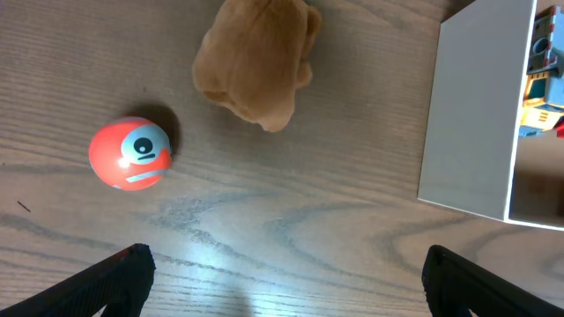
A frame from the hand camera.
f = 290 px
### To fix the centring error on the round red-and-blue toy at [129, 144], should the camera be rotated right or left?
Left.

### If the round red-and-blue toy at [129, 144] and the brown plush toy at [251, 69] got mixed up and traded places, where would the round red-and-blue toy at [129, 144] sit relative to the brown plush toy at [251, 69] afterward, left or right?
Right.

